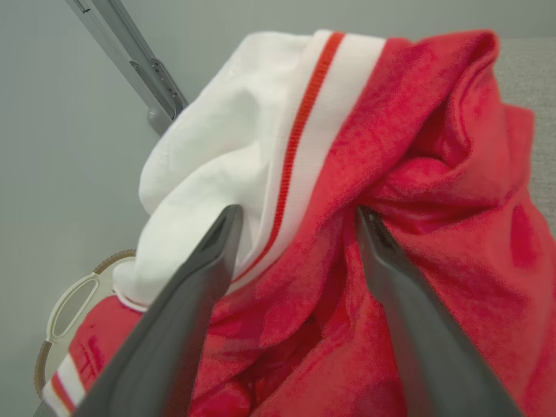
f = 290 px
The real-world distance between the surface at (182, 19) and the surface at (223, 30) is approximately 101 mm.
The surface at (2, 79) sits 353 mm from the camera.
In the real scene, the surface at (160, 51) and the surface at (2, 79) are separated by 439 mm, point to point.
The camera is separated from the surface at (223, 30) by 616 mm.
